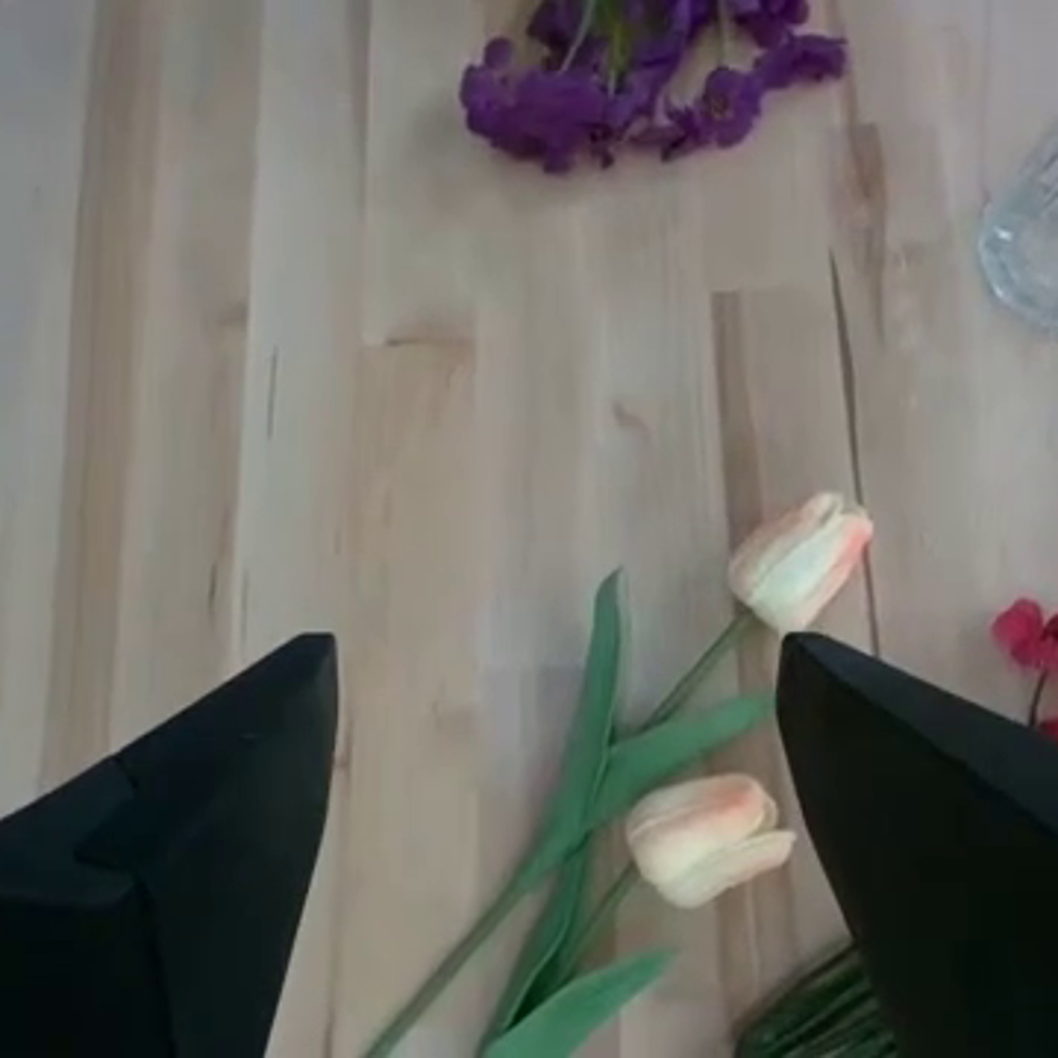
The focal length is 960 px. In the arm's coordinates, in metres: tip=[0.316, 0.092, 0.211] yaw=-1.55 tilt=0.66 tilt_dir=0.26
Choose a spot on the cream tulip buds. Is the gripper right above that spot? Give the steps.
Cream tulip buds: pixel (715, 833)
Going straight down, the gripper lands at: (643, 749)
Error right in the image ~ 0.019 m
Error up in the image ~ -0.024 m
Image right, in the arm's axes = (cos(yaw), sin(yaw)) = (cos(-1.55), sin(-1.55)) = (0.021, -1.000)
Image up, in the arm's axes = (-sin(yaw), cos(yaw)) = (1.000, 0.021)
Move = error right * image right + error up * image up = 0.019 * (0.021, -1.000) + (-0.024) * (1.000, 0.021) = (-0.024, -0.020) m
New position = tip + move = (0.316, 0.092) + (-0.024, -0.020) = (0.292, 0.072) m
Distance to move = sqrt((-0.024)**2 + (-0.020)**2) = 0.031 m
Lined up (within 0.02 m)? 0.031 >= 0.02, so no
